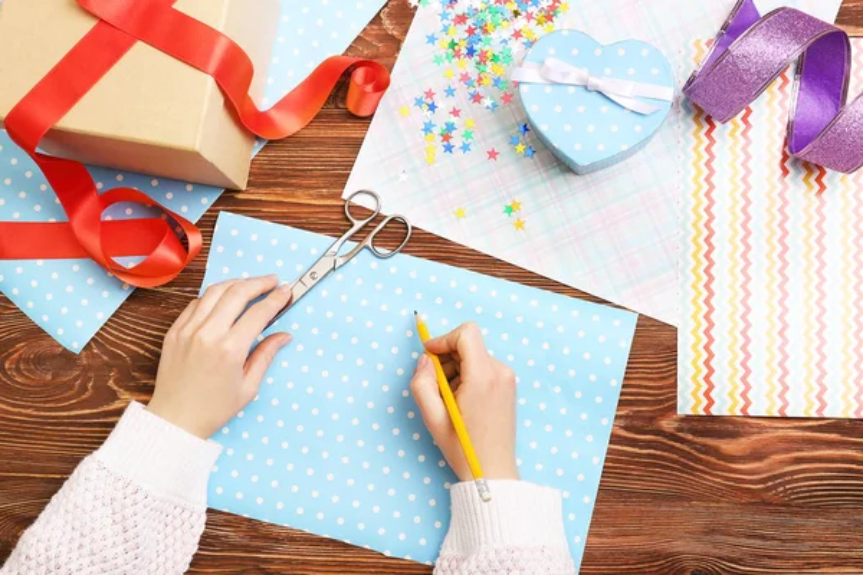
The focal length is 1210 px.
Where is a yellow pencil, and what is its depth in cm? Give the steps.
Pixel: (455, 416)
Edges: (416, 312), (488, 500)
Size in pixels = √((488 − 416)² + (500 − 312)²) = 201 px
Real size ≈ 17.8 cm
Distance from the camera = focal length × real size ÷ size in pixels = 1210 × 17.8 ÷ 201 = 107.2 cm
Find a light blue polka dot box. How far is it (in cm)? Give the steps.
Pixel: (594, 97)
Edges: (512, 78), (670, 108)
Size in pixels = √((670 − 512)² + (108 − 78)²) = 161 px
Real size ≈ 14.6 cm
Distance from the camera = focal length × real size ÷ size in pixels = 1210 × 14.6 ÷ 161 = 109.7 cm
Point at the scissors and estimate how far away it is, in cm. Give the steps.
Pixel: (340, 243)
Edges: (266, 325), (403, 216)
Size in pixels = √((403 − 266)² + (325 − 216)²) = 175 px
Real size ≈ 16.3 cm
Distance from the camera = focal length × real size ÷ size in pixels = 1210 × 16.3 ÷ 175 = 112.7 cm
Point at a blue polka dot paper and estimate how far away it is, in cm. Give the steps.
Pixel: (367, 407)
Edges: (216, 437), (617, 394)
Size in pixels = √((617 − 216)² + (437 − 394)²) = 403 px
Real size ≈ 37.7 cm
Distance from the camera = focal length × real size ÷ size in pixels = 1210 × 37.7 ÷ 403 = 113.2 cm
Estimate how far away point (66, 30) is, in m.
1.05
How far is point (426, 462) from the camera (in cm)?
112.4
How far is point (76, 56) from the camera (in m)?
1.04
